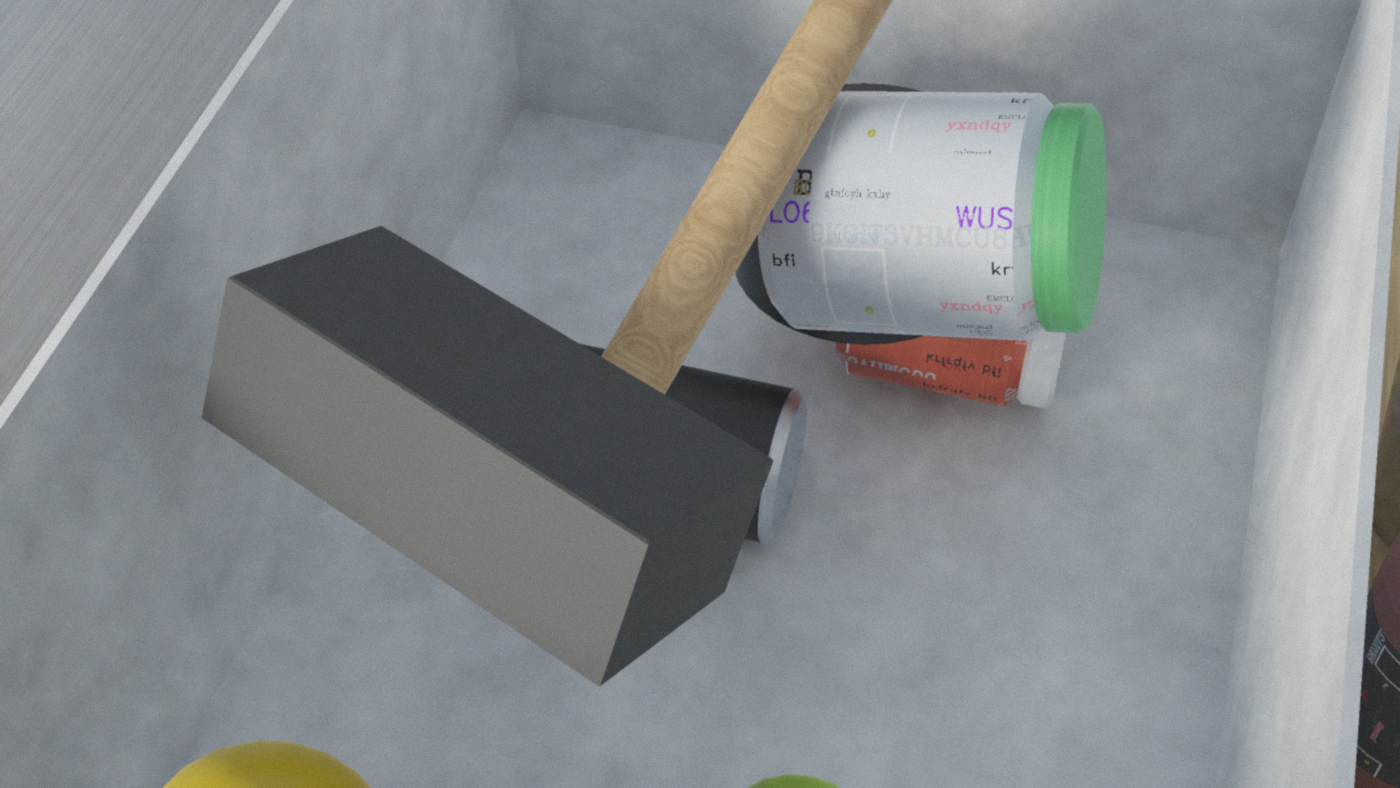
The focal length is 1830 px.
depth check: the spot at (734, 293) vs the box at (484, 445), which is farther the spot at (734, 293)
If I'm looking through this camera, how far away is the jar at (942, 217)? 63.0 cm
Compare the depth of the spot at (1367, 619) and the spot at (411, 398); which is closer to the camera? the spot at (411, 398)
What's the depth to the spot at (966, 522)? 78.7 cm
